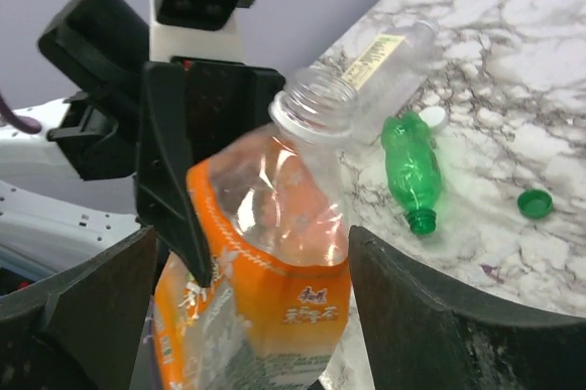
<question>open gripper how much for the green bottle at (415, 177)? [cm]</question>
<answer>5.6 centimetres</answer>
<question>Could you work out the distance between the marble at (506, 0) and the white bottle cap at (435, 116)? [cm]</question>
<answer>24.3 centimetres</answer>
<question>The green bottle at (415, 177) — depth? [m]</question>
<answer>0.445 metres</answer>
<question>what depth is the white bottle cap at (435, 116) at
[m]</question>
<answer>0.531 metres</answer>
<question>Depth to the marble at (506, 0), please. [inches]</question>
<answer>23.4 inches</answer>
